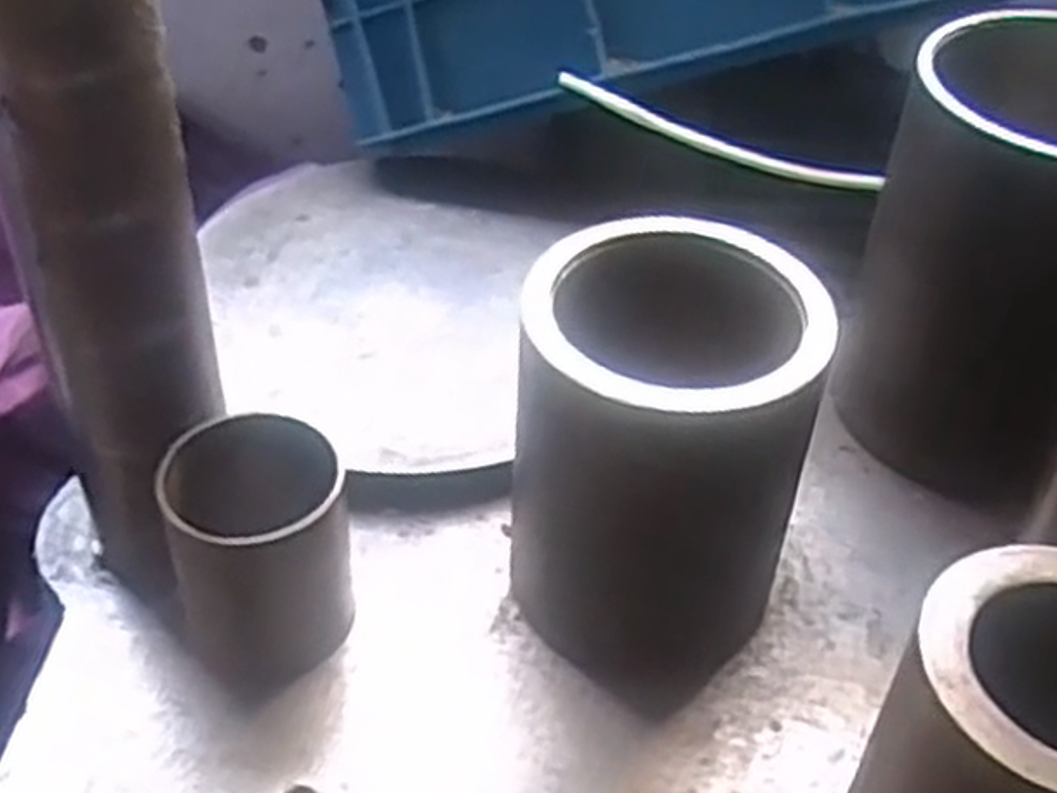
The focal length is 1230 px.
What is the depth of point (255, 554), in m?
0.463
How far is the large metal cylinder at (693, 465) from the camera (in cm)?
48.7
